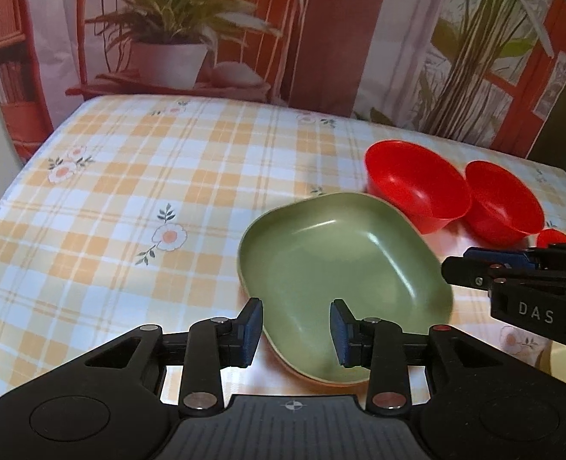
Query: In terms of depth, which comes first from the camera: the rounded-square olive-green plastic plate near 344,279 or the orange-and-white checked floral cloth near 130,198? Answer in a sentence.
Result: It looks like the rounded-square olive-green plastic plate is nearer.
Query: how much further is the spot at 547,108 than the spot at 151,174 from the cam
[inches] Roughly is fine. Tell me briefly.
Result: Around 4 inches deeper.
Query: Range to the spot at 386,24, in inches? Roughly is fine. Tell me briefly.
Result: 16 inches or so.
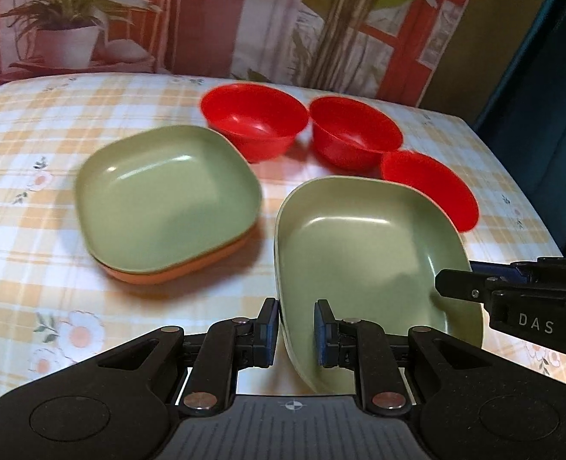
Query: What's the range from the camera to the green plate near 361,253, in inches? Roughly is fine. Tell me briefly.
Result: Roughly 8 inches from the viewpoint.
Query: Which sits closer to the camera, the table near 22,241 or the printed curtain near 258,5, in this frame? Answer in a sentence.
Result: The table is closer to the camera.
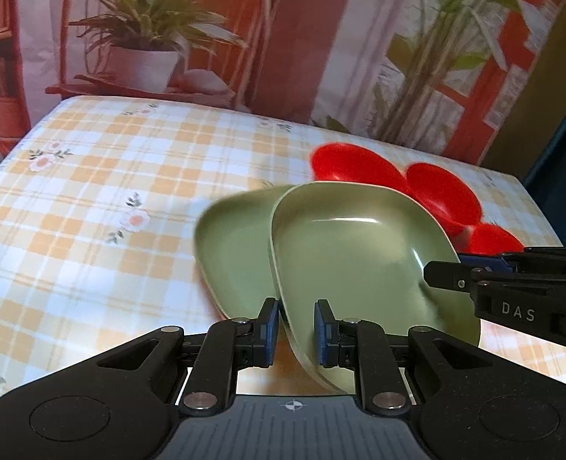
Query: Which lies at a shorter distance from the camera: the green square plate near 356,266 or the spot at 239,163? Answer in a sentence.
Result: The green square plate near 356,266 is nearer the lens.
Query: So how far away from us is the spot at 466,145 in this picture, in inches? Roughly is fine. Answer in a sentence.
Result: The depth is 23 inches.
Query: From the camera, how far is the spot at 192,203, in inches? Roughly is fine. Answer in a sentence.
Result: I'd say 13 inches.
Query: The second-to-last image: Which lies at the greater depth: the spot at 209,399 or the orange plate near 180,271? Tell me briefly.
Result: Looks like the orange plate near 180,271.
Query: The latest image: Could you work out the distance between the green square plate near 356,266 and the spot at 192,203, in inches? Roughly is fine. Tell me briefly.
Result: 8 inches or so.
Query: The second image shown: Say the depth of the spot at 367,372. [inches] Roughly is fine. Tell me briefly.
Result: Estimated at 3 inches.
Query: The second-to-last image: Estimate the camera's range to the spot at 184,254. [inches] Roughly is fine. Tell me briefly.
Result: Roughly 10 inches.
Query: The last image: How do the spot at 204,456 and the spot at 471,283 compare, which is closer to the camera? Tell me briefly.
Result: Going with the spot at 204,456.
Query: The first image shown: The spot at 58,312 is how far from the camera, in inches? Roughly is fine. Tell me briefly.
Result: Somewhere near 8 inches.
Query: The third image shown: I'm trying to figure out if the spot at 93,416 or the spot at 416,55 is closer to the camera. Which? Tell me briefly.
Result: Going with the spot at 93,416.
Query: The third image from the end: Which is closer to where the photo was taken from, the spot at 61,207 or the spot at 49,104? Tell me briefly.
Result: the spot at 61,207
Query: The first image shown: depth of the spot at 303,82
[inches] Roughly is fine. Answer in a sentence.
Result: The camera is 20 inches from the spot at 303,82.
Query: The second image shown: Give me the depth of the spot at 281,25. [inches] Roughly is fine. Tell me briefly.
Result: Close to 19 inches.
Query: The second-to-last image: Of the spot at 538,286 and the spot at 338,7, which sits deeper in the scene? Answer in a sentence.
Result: The spot at 338,7 is the farther one.
